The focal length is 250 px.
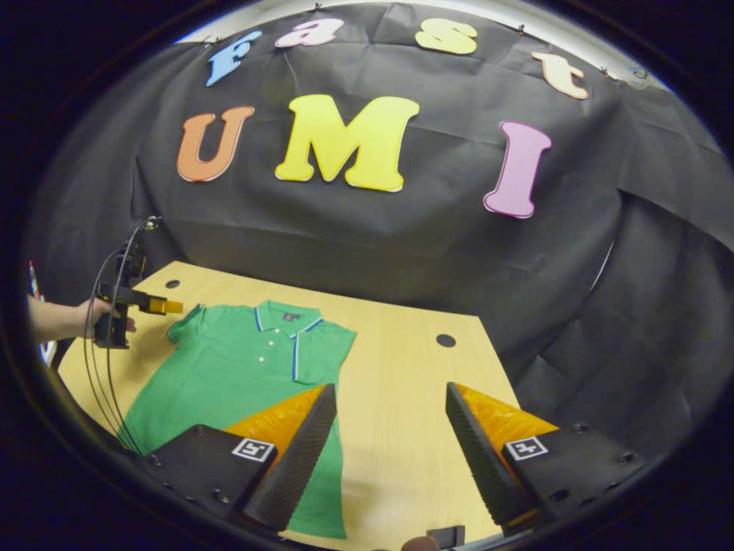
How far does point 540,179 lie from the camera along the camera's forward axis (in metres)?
0.483

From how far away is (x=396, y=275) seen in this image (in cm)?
69.1

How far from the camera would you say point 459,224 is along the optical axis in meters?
0.591

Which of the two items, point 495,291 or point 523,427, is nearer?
point 523,427

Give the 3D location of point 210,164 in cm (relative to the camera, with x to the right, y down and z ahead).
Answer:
(-50.0, -39.2, 57.5)

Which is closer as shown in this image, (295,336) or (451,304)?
(295,336)

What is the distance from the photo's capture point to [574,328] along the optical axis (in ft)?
2.048

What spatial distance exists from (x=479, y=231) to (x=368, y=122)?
43.5cm

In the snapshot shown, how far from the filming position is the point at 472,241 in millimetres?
607

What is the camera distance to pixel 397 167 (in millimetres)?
549

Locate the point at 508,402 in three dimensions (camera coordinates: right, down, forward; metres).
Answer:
(0.296, 0.311, 0.392)

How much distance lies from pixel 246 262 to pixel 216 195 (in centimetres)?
26.7

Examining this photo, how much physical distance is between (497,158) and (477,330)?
1.799ft

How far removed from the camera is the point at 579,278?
23.08 inches

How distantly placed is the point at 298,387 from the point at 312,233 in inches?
17.68

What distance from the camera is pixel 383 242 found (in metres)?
0.647

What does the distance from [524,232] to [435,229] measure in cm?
25.9

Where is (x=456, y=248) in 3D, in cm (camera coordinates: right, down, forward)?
(23.9, -8.4, 62.4)

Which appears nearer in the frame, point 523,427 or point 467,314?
point 523,427

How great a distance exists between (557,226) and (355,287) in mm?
643

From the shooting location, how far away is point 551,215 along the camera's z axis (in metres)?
0.522

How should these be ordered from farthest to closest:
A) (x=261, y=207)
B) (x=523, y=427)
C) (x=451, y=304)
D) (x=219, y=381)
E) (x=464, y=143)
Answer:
(x=451, y=304) > (x=261, y=207) > (x=464, y=143) > (x=219, y=381) > (x=523, y=427)

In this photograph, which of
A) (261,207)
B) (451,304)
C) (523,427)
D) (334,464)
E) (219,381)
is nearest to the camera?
(523,427)
